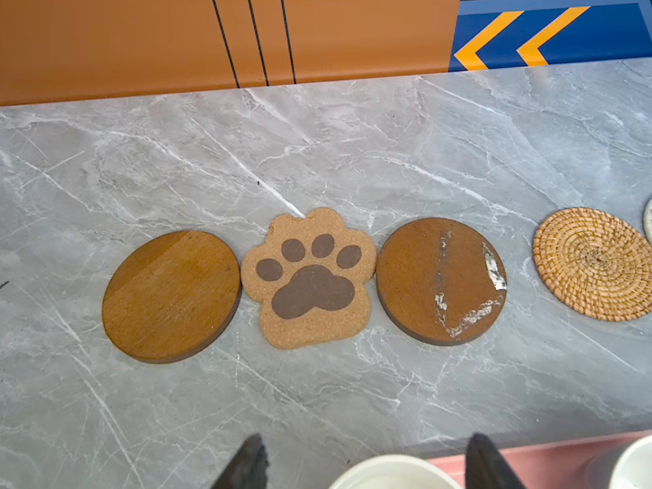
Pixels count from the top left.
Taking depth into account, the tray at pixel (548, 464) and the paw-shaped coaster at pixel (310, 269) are 0.219 m apart.
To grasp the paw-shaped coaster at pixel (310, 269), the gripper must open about 0.110 m.
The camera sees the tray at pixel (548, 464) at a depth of 0.273 m.
